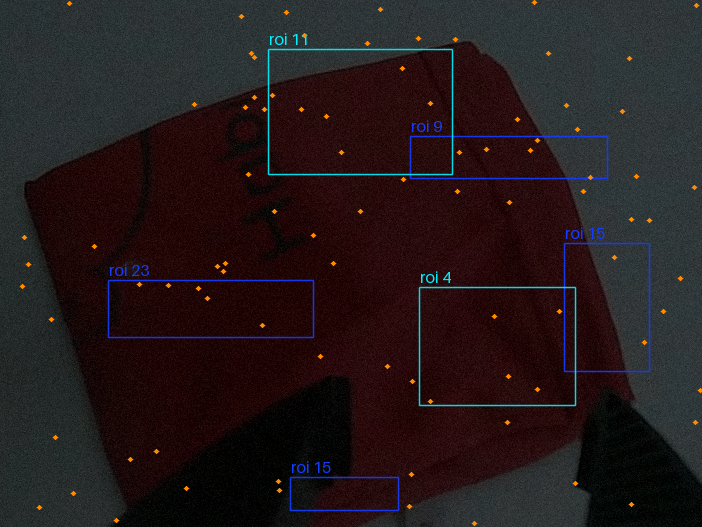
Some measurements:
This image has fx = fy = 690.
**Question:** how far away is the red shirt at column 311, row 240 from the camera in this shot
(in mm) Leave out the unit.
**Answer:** 212

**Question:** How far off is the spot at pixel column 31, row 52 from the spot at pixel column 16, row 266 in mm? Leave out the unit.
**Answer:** 75

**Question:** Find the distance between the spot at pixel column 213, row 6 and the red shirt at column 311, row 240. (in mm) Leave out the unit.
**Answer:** 101

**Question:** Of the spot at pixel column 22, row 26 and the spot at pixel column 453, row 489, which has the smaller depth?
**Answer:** spot at pixel column 453, row 489

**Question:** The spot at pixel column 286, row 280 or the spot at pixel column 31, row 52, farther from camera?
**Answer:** spot at pixel column 31, row 52

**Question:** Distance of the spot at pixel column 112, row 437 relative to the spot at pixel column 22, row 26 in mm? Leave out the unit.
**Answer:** 147

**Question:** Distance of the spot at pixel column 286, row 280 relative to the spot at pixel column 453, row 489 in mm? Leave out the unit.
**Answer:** 87

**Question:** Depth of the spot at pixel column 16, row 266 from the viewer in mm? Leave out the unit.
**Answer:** 243

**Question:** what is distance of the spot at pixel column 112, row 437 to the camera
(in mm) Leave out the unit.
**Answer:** 221

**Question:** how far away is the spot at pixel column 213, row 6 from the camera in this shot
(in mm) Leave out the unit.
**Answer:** 254

